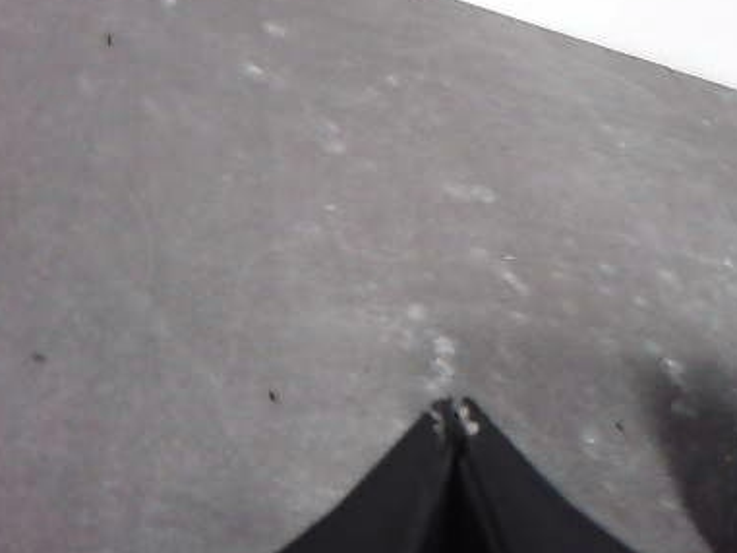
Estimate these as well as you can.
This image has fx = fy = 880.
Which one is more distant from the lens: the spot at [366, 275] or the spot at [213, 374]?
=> spot at [366, 275]
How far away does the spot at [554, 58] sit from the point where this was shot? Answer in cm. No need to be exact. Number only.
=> 75
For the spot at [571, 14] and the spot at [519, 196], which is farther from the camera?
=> spot at [571, 14]
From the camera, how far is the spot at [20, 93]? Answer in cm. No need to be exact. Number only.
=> 41
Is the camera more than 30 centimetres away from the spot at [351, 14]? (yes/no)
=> Yes
